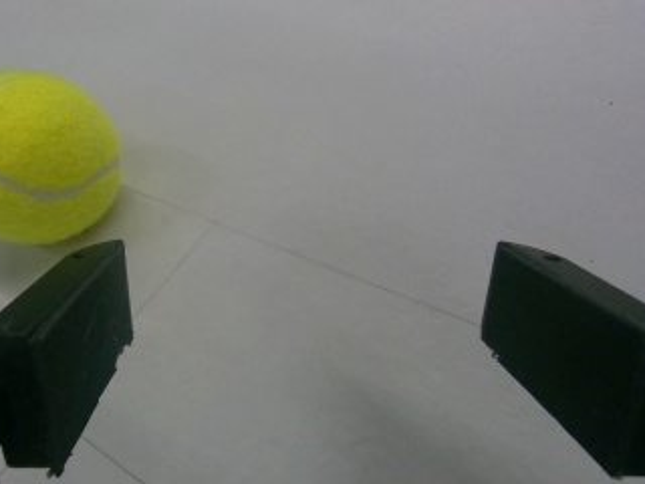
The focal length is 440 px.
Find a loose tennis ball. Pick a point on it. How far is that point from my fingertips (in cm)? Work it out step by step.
Where the fingertips would meet: pixel (300, 267), depth ≈ 11.2 cm
Loose tennis ball: pixel (27, 156), depth ≈ 14.9 cm
Ahead = object depth − fingertip depth = 14.9 − 11.2 = 3.7 cm
Right of the fingertips ≈ -9.0 cm
Down from the fingertips ≈ -3.6 cm
Distance = √(ahead² + right² + down²) = √(3.7² + (-9.0)² + (-3.6)²) = 10.4 cm
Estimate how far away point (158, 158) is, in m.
0.22
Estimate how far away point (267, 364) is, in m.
0.15
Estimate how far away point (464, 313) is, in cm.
15.0
